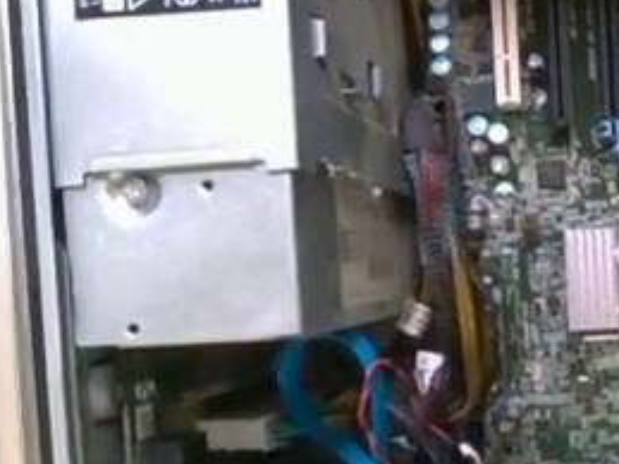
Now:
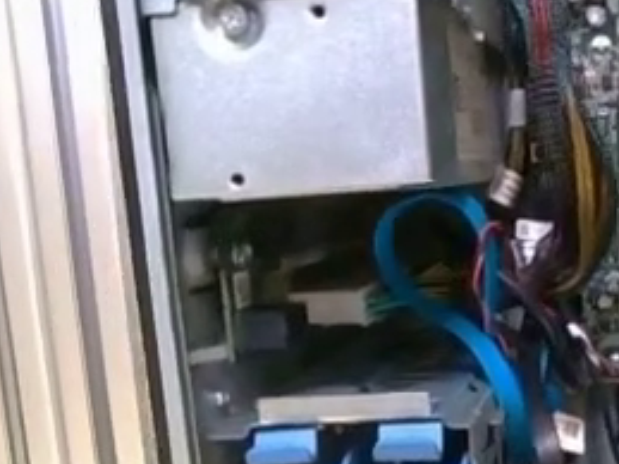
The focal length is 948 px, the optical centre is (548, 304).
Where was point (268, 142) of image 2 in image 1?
[161, 297]
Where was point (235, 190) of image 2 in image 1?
[130, 338]
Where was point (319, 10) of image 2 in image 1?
[208, 185]
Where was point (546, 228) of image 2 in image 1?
[440, 361]
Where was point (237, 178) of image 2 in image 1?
[133, 327]
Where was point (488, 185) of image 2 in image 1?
[395, 319]
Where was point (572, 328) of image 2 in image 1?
[467, 453]
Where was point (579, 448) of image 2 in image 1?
out of view
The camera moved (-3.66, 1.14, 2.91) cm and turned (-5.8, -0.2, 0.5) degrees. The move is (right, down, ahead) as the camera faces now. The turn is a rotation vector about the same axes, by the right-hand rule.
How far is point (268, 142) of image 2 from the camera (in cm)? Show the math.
Same point in image 1: (161, 297)
Lens distortion: small
Corrected for the turn = (161, 297) rotated by (5.8, 0.2, -0.5) degrees = (162, 204)
Disparity in x = 162 - 268 = -106 px
Pixels from centre = 162 - 548 = -386 px
Depth = (focal length * move right - pixels from centre * move ahead) / disparity = (948 * (-3.66) - (-386) * 2.91) / (-106) = (-3469.68 - (-1123.26)) / (-106) = -2346.42 / (-106) = 22.1 cm
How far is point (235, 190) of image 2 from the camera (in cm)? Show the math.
Same point in image 1: (130, 338)
Lens distortion: small
Corrected for the turn = (130, 338) rotated by (5.8, 0.2, -0.5) degrees = (133, 246)
Disparity in x = 133 - 235 = -102 px
Pixels from centre = 133 - 548 = -415 px
Depth = (focal length * move right - pixels from centre * move ahead) / disparity = (948 * (-3.66) - (-415) * 2.91) / (-102) = (-3469.68 - (-1207.65)) / (-102) = -2262.03 / (-102) = 22.2 cm
